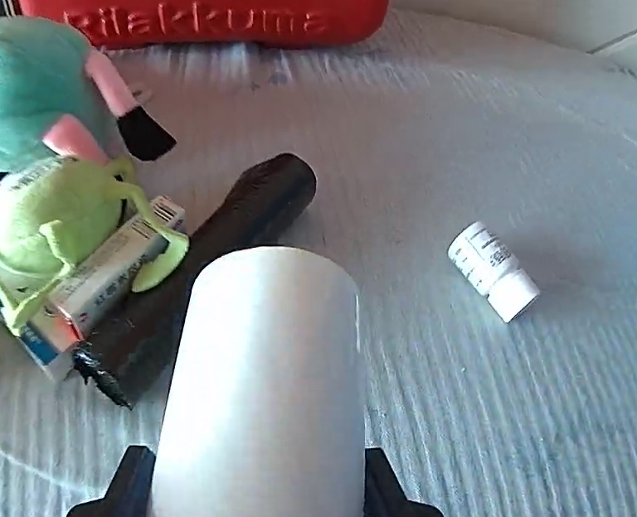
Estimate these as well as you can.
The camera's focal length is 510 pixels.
Camera-to-point 606,44 range?

Around 52.7 cm

I'm trying to figure out if point 142,264 or point 579,113 is closer to the camera. Which?

Point 142,264

Now determine: point 478,110 or point 105,348, which is farther from the camera?

Point 478,110

does point 460,70 sit closer to the lens than point 192,351 does

No

